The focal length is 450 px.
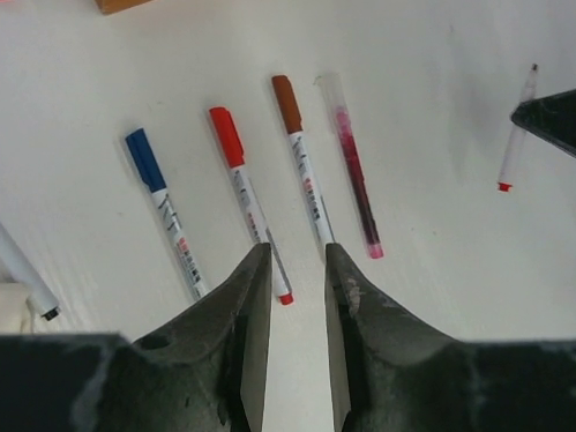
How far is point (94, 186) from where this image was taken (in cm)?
28.1

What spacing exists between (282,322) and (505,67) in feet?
0.967

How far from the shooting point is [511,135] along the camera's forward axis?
38.7 cm

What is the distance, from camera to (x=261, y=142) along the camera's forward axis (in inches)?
12.41

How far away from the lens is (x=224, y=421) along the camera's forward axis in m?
0.064

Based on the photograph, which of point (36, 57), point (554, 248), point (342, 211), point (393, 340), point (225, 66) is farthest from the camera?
point (554, 248)

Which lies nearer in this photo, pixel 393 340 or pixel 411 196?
pixel 393 340

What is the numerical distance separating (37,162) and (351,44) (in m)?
0.233

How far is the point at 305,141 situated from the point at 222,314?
248 millimetres

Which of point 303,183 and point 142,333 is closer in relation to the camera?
point 142,333

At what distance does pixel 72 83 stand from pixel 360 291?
0.253 meters

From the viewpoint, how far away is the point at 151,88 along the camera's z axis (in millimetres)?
293

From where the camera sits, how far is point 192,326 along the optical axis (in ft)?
0.274

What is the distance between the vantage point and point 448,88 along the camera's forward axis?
1.206 feet

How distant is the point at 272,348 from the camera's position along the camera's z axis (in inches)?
12.35

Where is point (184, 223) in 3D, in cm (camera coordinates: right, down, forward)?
(-6.7, 0.5, 29.7)

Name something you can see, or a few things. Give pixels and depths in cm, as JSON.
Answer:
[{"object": "red-capped white pen", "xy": [248, 200], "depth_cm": 30.2}, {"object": "brown-capped white pen", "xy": [305, 164], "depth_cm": 31.6}, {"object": "pink core", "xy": [353, 164], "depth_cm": 33.2}, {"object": "plain white pen", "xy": [7, 252], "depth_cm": 26.1}, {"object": "blue-capped white pen", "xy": [164, 211], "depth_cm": 28.5}]

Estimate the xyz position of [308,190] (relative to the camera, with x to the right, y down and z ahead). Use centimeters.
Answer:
(1.5, -1.9, 31.8)
